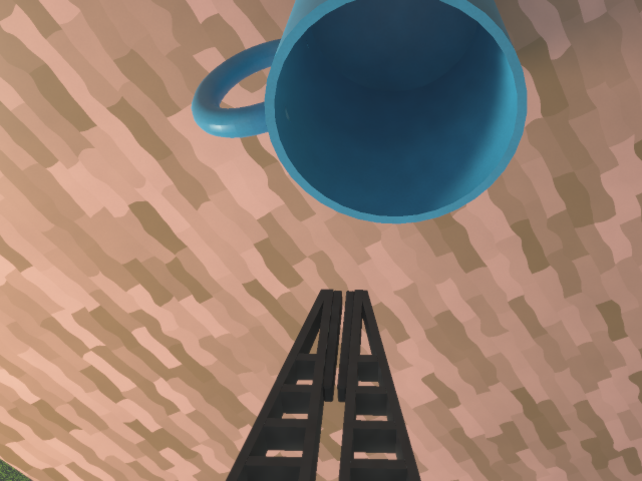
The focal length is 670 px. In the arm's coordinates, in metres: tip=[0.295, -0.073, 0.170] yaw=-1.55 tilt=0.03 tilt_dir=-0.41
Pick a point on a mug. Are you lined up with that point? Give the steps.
Mug: at (381, 103)
Going straight down, the gripper lands at: (367, 21)
Offset right in the picture ≈ 0.006 m
Offset up in the picture ≈ -0.032 m
Picture right, in the arm's axes = (cos(yaw), sin(yaw)) = (cos(-1.55), sin(-1.55)) = (0.021, -1.000)
Picture up, in the arm's axes = (-sin(yaw), cos(yaw)) = (1.000, 0.021)
Move = offset right × picture right + offset up × picture up = 0.006 × (0.021, -1.000) + (-0.032) × (1.000, 0.021) = (-0.032, -0.007) m
New position = tip + move = (0.295, -0.073) + (-0.032, -0.007) = (0.263, -0.080) m
Distance to move = √((-0.032)² + (-0.007)²) = 0.033 m
Lined up (within 0.02 m)? 0.033 ≥ 0.02, so no
